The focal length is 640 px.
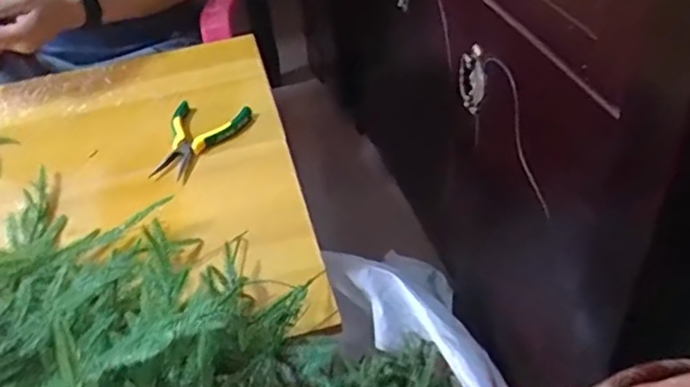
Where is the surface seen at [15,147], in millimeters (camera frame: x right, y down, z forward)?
(-437, -62, 851)

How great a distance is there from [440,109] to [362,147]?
713 millimetres

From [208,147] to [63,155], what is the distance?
0.190m

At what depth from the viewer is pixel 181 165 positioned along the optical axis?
0.784 meters

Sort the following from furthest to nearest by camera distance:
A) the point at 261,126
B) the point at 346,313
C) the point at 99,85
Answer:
the point at 346,313, the point at 99,85, the point at 261,126

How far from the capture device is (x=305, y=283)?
61.1cm

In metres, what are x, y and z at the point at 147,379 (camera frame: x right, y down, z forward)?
(-0.138, 0.130, 0.450)

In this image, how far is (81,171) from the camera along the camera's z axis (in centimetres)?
80.9

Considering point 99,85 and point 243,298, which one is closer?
point 243,298

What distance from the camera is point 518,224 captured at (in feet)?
2.457

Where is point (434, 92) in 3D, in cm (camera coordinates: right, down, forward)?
(14.5, -16.4, 103.9)

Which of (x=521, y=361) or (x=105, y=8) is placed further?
(x=105, y=8)

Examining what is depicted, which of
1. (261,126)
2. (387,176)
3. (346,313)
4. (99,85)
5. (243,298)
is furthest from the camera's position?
(387,176)

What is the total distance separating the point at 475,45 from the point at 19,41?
24.15 inches

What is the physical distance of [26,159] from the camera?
2.724ft

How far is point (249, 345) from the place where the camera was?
0.521m

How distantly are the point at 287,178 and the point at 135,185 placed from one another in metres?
0.193

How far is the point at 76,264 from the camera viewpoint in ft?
2.157

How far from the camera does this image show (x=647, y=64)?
769 millimetres

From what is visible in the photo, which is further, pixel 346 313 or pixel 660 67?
pixel 346 313

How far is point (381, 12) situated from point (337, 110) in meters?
0.314

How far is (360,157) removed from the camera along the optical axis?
173.0cm

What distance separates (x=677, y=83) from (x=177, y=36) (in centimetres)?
81.8
